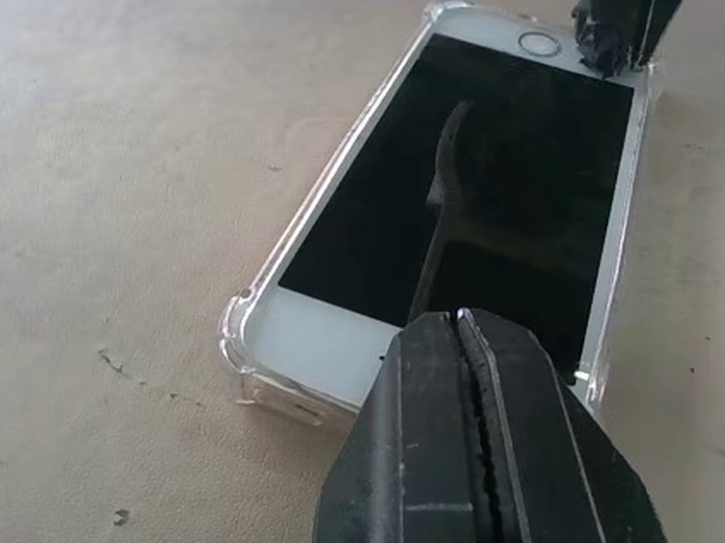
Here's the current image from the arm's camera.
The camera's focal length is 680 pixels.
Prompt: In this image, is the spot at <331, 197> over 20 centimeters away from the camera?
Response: no

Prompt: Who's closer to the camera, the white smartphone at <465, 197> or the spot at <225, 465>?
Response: the spot at <225, 465>

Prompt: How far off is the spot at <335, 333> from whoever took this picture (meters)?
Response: roughly 0.114 meters

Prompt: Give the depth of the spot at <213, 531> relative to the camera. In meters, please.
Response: roughly 0.096 meters

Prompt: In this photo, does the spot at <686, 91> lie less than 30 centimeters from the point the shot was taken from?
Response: yes

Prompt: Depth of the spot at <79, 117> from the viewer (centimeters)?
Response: roughly 15.1 centimeters

